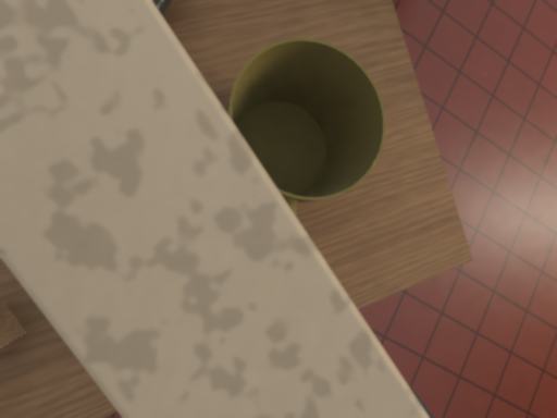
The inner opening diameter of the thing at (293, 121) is 6.9cm.
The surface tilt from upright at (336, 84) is 4 deg.
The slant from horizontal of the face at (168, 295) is 0 deg.
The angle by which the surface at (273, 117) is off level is 0 deg.
